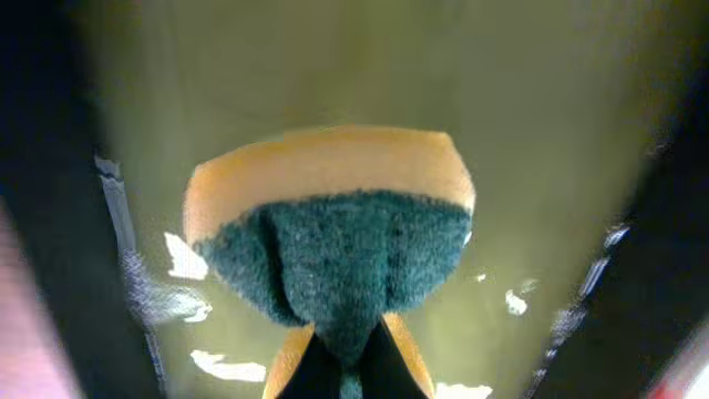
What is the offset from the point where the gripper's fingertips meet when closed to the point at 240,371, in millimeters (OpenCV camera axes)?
(-58, 54, 89)

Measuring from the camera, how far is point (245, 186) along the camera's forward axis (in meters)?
0.07

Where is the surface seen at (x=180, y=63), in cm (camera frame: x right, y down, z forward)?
(-5.5, -4.3, 11.2)

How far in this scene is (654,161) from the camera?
112mm

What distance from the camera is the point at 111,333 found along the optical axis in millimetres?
137

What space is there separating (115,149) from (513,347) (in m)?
0.18

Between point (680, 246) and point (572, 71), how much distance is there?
0.06m

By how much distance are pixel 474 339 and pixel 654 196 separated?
9.0 cm

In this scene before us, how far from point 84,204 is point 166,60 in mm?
53

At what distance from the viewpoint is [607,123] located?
0.365ft

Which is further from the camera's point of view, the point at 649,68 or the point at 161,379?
the point at 161,379

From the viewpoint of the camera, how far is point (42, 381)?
0.682 feet

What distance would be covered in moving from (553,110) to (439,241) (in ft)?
0.24

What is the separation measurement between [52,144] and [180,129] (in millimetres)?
35

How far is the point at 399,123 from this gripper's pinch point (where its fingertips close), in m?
0.06

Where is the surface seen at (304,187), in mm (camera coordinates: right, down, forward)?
(-9, -2, 63)

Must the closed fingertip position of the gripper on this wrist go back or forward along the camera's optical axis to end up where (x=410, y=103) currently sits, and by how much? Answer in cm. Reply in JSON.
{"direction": "forward", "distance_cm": 1.8}

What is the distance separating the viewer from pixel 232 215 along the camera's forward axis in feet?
0.21

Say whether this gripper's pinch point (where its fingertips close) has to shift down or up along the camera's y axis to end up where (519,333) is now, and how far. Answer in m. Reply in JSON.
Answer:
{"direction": "down", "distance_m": 0.025}

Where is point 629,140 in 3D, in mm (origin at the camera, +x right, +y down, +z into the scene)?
(87, -19, 113)

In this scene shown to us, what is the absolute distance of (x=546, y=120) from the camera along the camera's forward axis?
0.369 ft

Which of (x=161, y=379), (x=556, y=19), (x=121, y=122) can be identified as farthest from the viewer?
(x=161, y=379)

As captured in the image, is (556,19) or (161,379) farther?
(161,379)

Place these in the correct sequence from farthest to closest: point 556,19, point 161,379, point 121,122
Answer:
point 161,379 > point 121,122 > point 556,19

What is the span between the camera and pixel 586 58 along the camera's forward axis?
10.3 centimetres

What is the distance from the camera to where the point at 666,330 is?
0.11m
